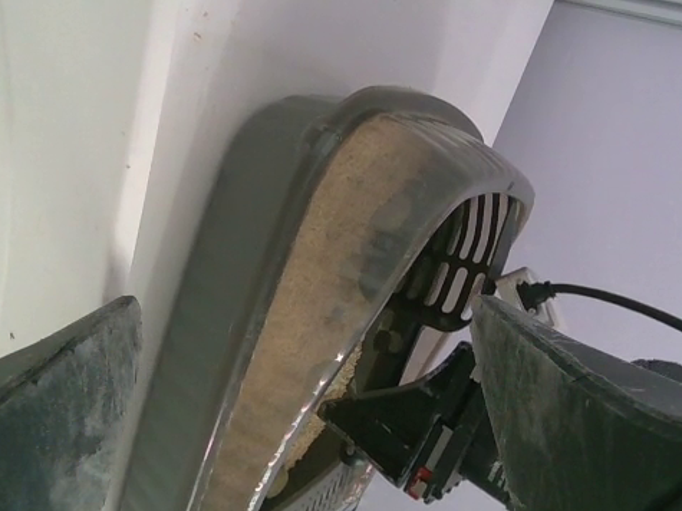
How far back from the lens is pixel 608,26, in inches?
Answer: About 26.6 in.
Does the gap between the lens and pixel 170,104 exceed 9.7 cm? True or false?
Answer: True.
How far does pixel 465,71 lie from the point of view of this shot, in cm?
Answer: About 49.8 cm.
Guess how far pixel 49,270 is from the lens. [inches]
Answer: About 5.9 in.
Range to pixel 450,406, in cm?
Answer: About 34.7 cm.
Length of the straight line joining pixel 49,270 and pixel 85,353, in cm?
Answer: About 5.0 cm.
